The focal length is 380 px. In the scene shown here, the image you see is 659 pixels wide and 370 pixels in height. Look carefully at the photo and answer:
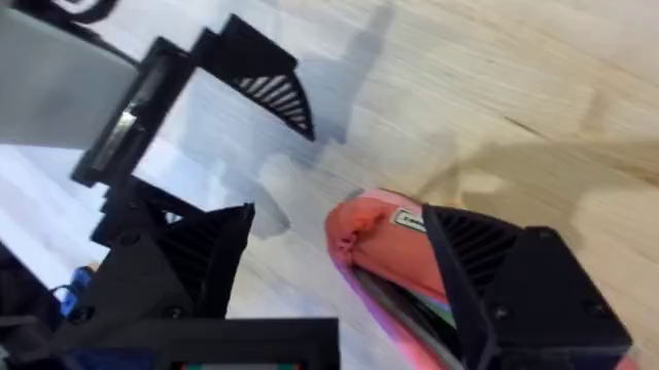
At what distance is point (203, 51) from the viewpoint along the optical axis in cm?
23.2

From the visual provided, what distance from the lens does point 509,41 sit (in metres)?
0.299

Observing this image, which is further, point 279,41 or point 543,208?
point 279,41

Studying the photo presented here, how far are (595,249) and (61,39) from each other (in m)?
0.359

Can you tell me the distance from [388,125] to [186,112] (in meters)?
0.230

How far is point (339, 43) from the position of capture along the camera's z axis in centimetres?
35.3

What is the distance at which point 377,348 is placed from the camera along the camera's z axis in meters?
0.343

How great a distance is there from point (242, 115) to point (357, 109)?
126 mm

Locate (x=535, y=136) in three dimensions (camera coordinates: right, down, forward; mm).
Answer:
(157, -34, 293)

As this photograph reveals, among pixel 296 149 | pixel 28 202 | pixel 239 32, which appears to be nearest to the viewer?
pixel 239 32

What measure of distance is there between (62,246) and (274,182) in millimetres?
333

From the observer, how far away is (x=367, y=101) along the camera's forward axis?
1.127ft

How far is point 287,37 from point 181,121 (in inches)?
6.08

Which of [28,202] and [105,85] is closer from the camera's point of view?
[105,85]

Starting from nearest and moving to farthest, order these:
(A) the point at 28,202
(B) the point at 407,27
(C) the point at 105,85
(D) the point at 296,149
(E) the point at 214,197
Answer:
(C) the point at 105,85 < (B) the point at 407,27 < (D) the point at 296,149 < (E) the point at 214,197 < (A) the point at 28,202

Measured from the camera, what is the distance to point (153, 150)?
17.22 inches

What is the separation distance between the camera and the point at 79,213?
0.485 metres

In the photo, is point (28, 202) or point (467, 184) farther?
point (28, 202)

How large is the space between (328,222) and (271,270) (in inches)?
5.00

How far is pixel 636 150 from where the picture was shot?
0.269 m

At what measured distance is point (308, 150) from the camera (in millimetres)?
366

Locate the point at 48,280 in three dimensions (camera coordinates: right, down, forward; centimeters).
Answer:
(-38.5, 13.6, 50.8)

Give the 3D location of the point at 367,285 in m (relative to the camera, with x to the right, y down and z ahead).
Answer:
(0.022, 0.070, 0.249)
